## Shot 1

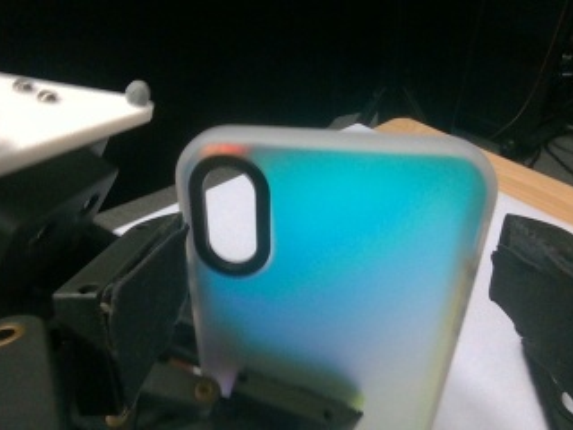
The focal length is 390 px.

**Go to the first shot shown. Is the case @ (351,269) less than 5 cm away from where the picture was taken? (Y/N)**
N

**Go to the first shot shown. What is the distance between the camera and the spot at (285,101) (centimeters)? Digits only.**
139.4

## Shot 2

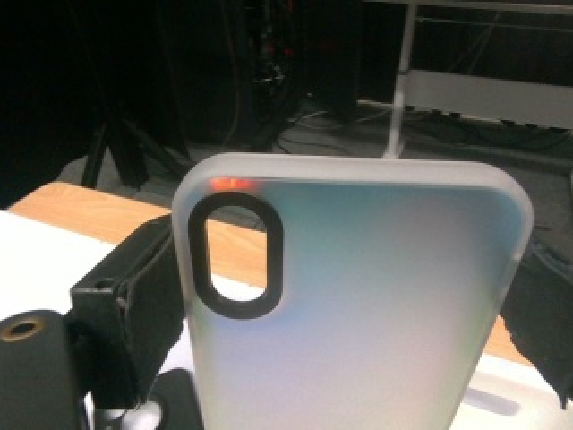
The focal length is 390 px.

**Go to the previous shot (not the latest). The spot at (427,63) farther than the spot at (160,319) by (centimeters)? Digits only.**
131.0

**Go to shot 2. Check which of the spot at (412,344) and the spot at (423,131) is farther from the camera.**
spot at (423,131)

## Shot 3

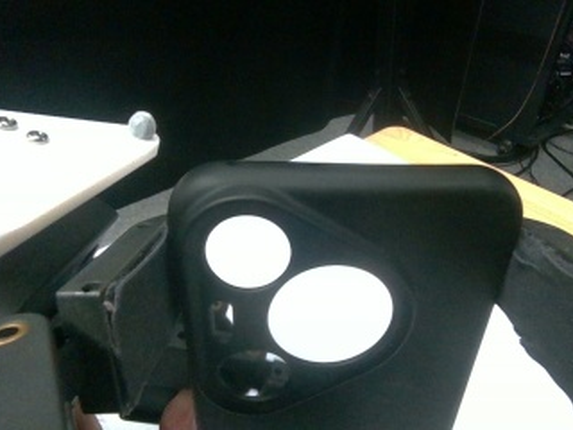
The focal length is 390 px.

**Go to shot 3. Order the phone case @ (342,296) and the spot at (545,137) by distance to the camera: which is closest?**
phone case @ (342,296)

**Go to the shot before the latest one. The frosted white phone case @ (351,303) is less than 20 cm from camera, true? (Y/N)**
Y

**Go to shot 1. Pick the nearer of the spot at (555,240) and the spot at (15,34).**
spot at (555,240)

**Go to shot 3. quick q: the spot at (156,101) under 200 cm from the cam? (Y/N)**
Y

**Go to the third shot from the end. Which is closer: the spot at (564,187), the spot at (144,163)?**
spot at (564,187)

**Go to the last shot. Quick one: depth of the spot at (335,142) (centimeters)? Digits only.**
52.8

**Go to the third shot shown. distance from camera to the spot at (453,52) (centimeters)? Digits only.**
125.9

